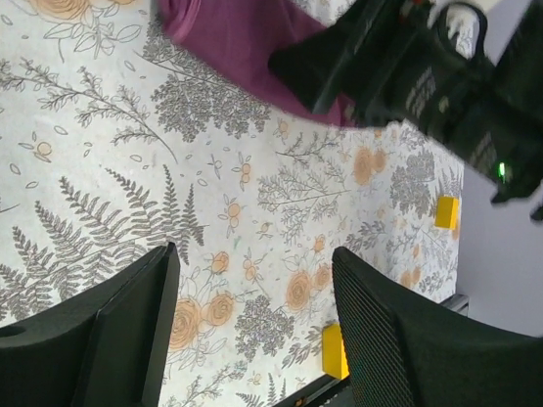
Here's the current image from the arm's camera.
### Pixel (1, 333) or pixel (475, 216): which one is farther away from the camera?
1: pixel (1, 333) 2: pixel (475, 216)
2

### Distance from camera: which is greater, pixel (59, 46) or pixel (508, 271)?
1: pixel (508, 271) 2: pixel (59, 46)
1

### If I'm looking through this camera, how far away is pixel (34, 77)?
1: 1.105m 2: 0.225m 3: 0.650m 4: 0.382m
2

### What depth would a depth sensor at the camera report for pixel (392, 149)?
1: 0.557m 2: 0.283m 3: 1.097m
1

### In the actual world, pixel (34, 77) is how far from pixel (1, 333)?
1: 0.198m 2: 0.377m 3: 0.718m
1

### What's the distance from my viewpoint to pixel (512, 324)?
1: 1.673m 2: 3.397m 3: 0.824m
3

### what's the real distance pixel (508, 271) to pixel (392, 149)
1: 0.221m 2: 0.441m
2

